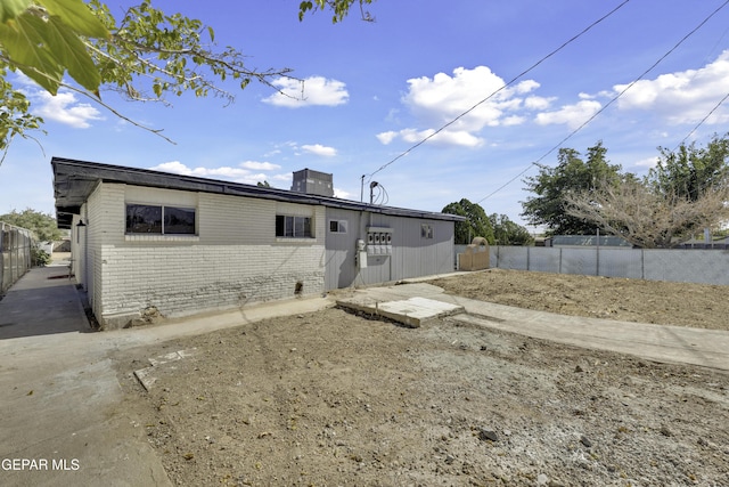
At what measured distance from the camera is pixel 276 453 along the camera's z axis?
2629 millimetres

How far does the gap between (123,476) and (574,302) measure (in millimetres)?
10269

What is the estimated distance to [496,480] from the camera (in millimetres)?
2355

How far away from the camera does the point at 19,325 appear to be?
6316 mm

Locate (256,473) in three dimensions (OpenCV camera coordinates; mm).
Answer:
(-783, 1674, 2389)

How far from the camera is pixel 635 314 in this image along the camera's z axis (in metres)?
7.93

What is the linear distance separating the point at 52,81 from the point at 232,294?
297 inches

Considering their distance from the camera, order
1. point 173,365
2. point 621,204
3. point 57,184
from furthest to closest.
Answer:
point 621,204 → point 57,184 → point 173,365

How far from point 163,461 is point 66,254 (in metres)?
37.8

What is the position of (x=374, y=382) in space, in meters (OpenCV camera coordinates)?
(0.12, 1.65, 3.90)

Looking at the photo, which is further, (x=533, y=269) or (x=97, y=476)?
(x=533, y=269)

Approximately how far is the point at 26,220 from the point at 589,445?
140ft

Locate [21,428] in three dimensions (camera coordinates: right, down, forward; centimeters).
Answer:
(-310, 167, 297)

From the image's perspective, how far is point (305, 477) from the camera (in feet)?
7.75

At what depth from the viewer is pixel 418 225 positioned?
13734mm

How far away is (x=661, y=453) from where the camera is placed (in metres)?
2.69

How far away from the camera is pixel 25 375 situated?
4.07m

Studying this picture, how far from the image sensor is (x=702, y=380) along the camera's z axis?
13.7ft

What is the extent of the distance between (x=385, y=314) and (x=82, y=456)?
17.1 feet

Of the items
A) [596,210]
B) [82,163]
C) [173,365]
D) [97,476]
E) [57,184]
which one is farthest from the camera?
[596,210]

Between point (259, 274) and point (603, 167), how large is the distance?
88.8 feet
